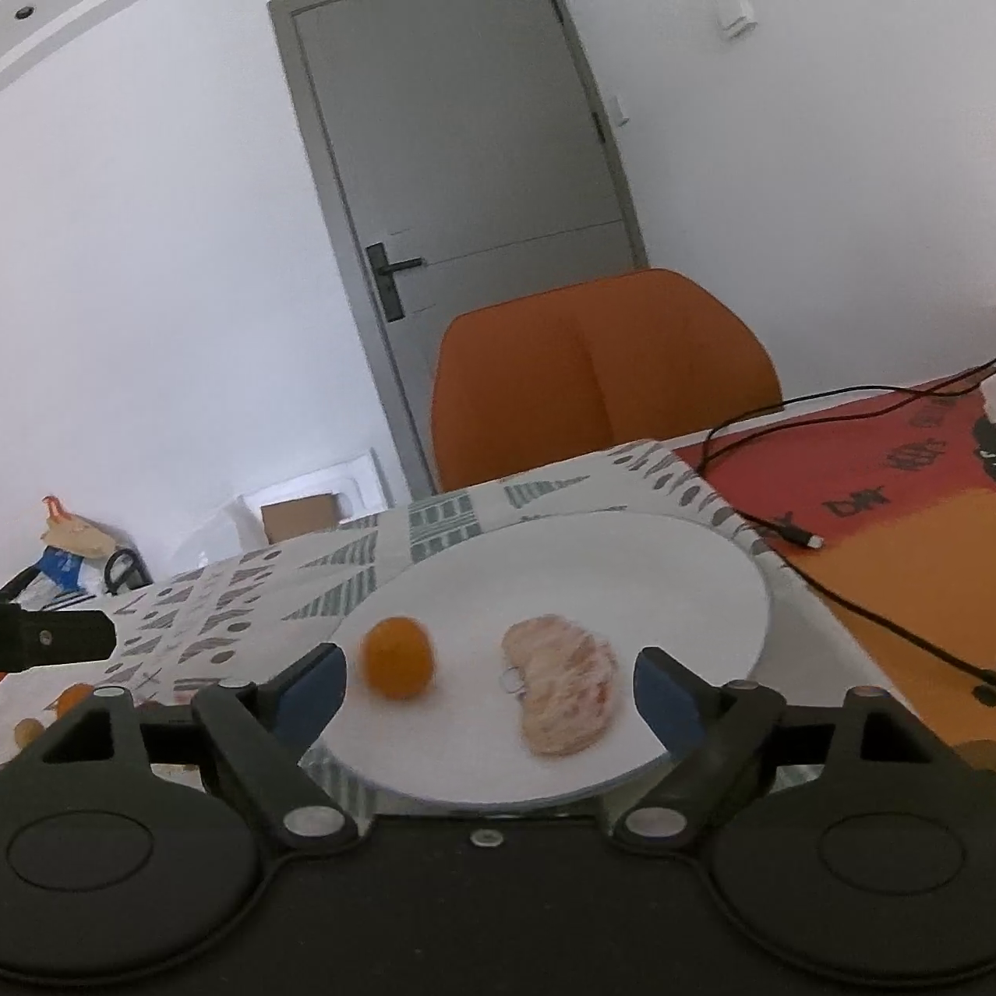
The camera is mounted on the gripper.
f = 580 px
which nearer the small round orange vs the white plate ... the small round orange
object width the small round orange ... 33 millimetres
